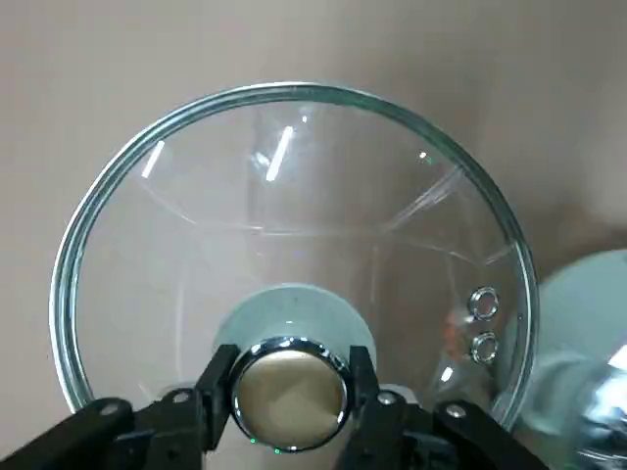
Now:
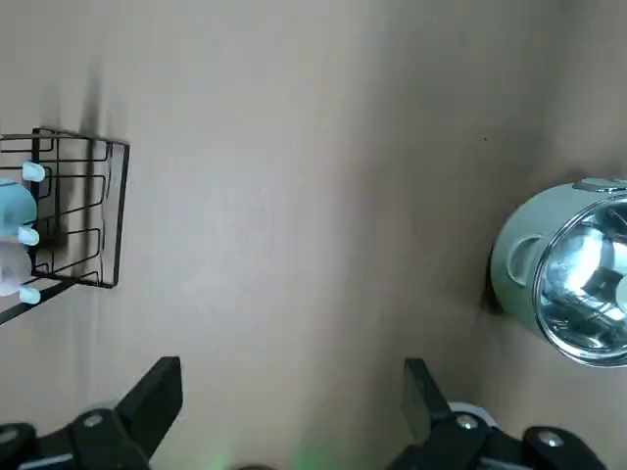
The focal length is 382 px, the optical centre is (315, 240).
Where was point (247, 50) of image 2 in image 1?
[124, 65]
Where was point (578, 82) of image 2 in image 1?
out of view
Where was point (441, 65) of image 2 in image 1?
[420, 73]
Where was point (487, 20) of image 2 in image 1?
[491, 0]
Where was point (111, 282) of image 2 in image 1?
out of view
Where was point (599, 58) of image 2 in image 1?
out of view
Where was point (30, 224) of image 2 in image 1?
out of view
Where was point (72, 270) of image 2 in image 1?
out of view
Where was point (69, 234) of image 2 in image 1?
out of view
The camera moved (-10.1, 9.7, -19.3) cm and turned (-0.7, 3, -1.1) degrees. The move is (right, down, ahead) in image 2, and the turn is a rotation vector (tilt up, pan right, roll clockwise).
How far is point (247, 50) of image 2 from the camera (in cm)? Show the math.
Same point in image 1: (124, 65)
Lens distortion: small
Corrected for the turn = (124, 65) rotated by (0.7, -3, 1.1) degrees = (101, 50)
Disparity in x = 101 - 247 = -146 px
Pixels from centre = 101 - 315 = -214 px
Depth = (focal length · move right - pixels from centre · move ahead) / disparity = (382 · (-10.1) - (-214) · (-19.3)) / (-146) = (-3858.2 - 4130.2) / (-146) = -7988.4 / (-146) = 54.7 cm
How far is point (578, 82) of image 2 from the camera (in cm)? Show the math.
Same point in image 1: out of view, so can't triangulate
Estimated depth ≈ 57.1 cm
